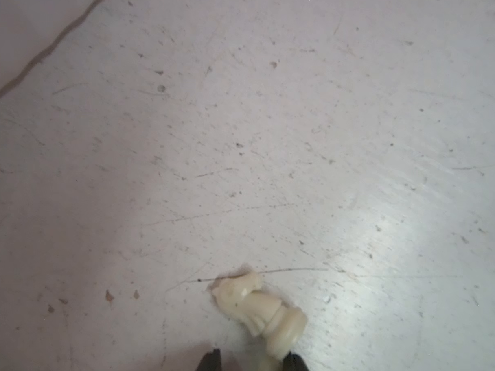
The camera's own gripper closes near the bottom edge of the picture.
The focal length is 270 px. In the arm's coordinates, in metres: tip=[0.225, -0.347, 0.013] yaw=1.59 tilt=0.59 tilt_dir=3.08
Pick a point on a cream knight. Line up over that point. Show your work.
Cream knight: pixel (257, 308)
Going straight down, the gripper lands at: (249, 365)
Error right in the picture ≈ 0.002 m
Error up in the picture ≈ 0.020 m
Picture right, in the arm's axes = (cos(yaw), sin(yaw)) = (cos(1.59), sin(1.59)) = (-0.019, 1.000)
Picture up, in the arm's axes = (-sin(yaw), cos(yaw)) = (-1.000, -0.019)
Move = error right · picture right + error up · picture up = 0.002 · (-0.019, 1.000) + 0.020 · (-1.000, -0.019) = (-0.020, 0.002) m
Goal = tip + move = (0.225, -0.347) + (-0.020, 0.002) = (0.205, -0.345) m
Distance to move = √((-0.020)² + 0.002²) = 0.02010 m
Lined up before moving (within 0.02 m)? 0.02010 ≥ 0.02, so no
